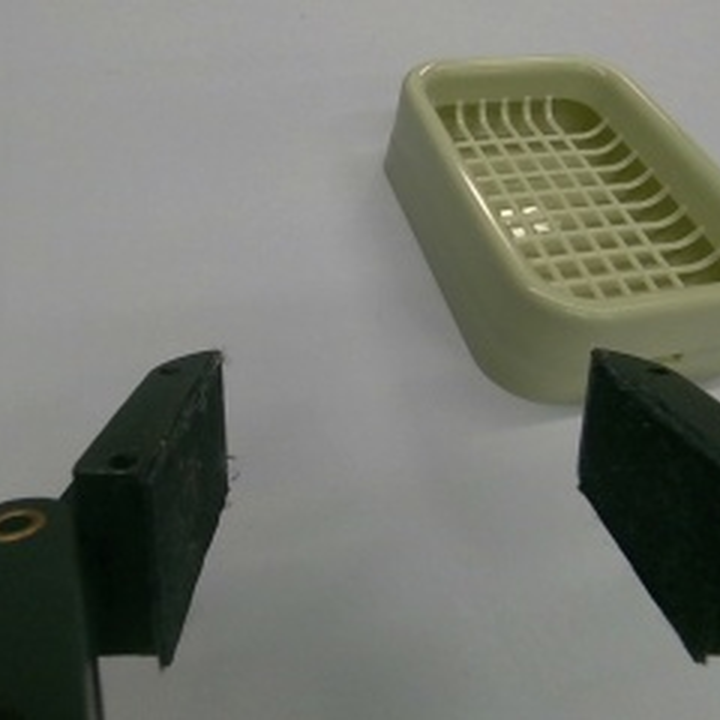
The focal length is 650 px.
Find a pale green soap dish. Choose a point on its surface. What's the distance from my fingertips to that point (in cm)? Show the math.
Where the fingertips would meet: at (391, 403), depth ≈ 11.4 cm
Pale green soap dish: at (598, 247), depth ≈ 19.4 cm
Forward = object depth - fingertip depth = 19.4 - 11.4 = 8.0 cm
Right of the fingertips ≈ 6.9 cm
Down from the fingertips ≈ -4.1 cm
Straight-line distance = √(forward² + right² + down²) = √(8.0² + 6.9² + (-4.1)²) = 11.3 cm
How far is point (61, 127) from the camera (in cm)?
23.5
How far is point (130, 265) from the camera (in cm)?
19.5
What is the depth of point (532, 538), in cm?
15.0
